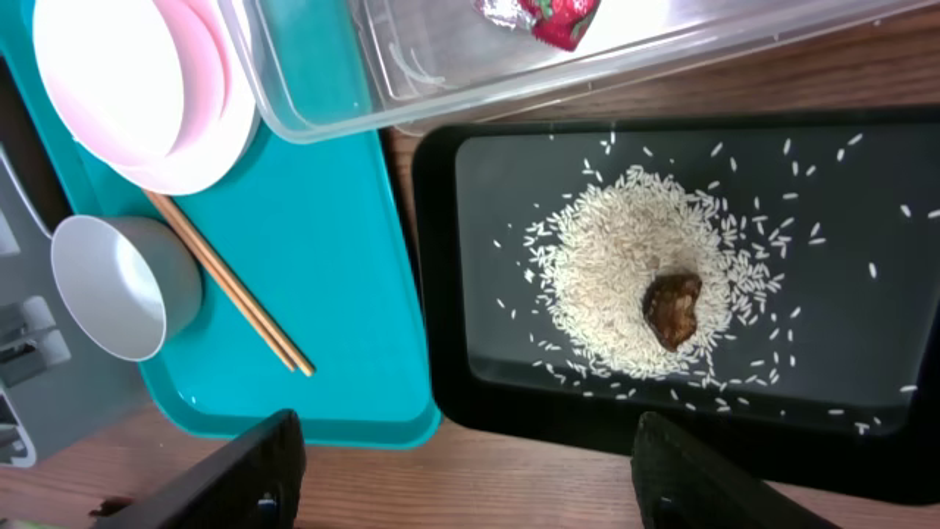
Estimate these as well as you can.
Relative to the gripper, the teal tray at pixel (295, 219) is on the left.
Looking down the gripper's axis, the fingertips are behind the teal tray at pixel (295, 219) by 255 mm.
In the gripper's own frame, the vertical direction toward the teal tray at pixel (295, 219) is down.
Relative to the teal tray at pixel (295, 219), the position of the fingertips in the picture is lower.
